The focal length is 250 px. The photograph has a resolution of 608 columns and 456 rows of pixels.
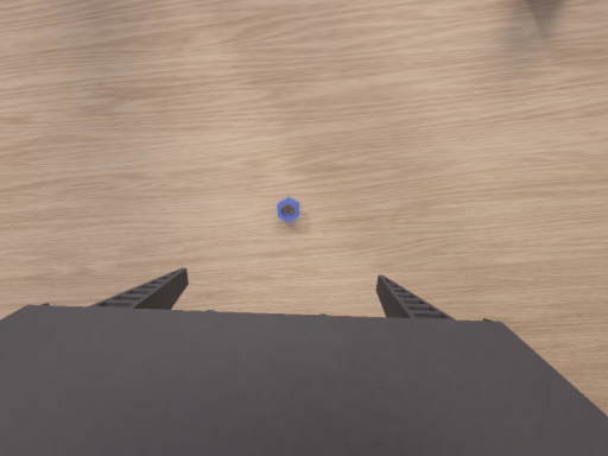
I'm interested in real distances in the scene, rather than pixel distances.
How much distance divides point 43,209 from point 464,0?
393 mm

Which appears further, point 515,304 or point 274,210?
point 515,304

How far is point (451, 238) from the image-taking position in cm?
23.5

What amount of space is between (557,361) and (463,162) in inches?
10.74

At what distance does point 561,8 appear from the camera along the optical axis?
173mm

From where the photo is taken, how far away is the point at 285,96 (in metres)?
0.197

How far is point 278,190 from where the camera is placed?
0.223 meters

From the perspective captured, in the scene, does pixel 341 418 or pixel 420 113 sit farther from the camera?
pixel 420 113

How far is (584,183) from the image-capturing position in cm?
21.4

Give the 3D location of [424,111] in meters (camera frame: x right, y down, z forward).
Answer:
(0.097, -0.094, 0.198)

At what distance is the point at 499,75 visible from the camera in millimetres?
188

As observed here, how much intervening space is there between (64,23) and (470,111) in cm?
31.7

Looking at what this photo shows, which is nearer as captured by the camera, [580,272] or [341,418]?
[341,418]

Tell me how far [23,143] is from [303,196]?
0.813ft

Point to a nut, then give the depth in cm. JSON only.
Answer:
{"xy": [286, 215], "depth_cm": 22.7}

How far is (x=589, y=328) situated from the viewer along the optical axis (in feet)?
0.878

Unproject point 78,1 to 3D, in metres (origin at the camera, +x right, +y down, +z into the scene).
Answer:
(-0.163, -0.164, 0.179)

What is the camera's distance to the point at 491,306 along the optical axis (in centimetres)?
26.1
